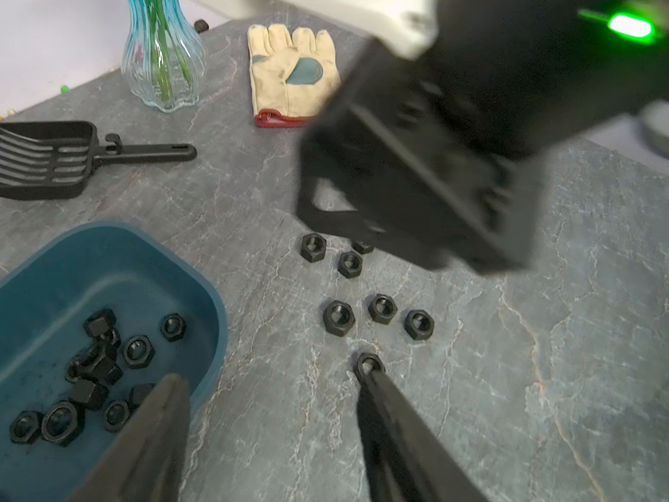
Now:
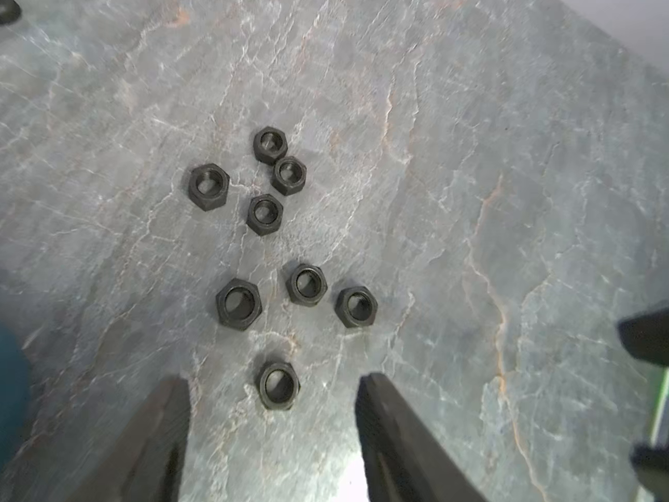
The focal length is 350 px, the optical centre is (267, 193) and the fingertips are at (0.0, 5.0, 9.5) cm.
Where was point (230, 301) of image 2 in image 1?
[336, 314]
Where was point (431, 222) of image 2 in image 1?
[469, 274]
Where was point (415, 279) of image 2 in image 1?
[461, 310]
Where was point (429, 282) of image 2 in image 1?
[473, 313]
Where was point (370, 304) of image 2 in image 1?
[429, 322]
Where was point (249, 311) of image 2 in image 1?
[346, 322]
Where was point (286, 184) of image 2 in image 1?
[363, 246]
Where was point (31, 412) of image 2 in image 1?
[219, 374]
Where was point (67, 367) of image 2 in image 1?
[236, 351]
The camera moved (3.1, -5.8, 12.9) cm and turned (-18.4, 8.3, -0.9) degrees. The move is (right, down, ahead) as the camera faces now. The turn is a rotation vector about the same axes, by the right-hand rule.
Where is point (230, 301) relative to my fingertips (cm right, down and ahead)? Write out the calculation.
In image 1: (336, 314)
Lens distortion: small
With the camera's turn undone = (336, 314) rotated by (18.4, -8.3, 0.9) degrees = (281, 197)
Disparity in y = 197 - 301 = -104 px
Pixels from centre = 197 - 193 = 4 px
Depth = (focal length * move down - pixels from centre * move ahead) / disparity = (350 * (-5.8) - 4 * 12.9) / (-104) = (-2030 - 51.6) / (-104) = -2081.6 / (-104) = 20.0 cm
Right of the camera: about -2.1 cm
Down from the camera: about 5.8 cm
From the fingertips = (right, down, depth) - fingertips = (-2.1, 5.8, 20.0) - (0.0, 5.0, 9.5) = (-2.1, 0.8, 10.5) cm
If I closed now, would that point be between the fingertips? no
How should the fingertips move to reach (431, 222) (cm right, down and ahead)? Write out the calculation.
In image 1: (469, 274)
Lens distortion: small, but non-square pixels can throw off triangulation
Estimated depth: about 24.0 cm
Right of the camera = (x - centre x) * depth / focal length = (431 - 267) * 24.0 / 350 = 11.2 cm
Down from the camera = (y - centre y) * depth / focal length = (222 - 193) * 24.0 / 350 = 2.0 cm
From the fingertips = (right, down, depth) - fingertips = (11.2, 2.0, 24.0) - (0.0, 5.0, 9.5) = (11.2, -3.0, 14.5) cm
If I closed now, would that point be between the fingertips? no
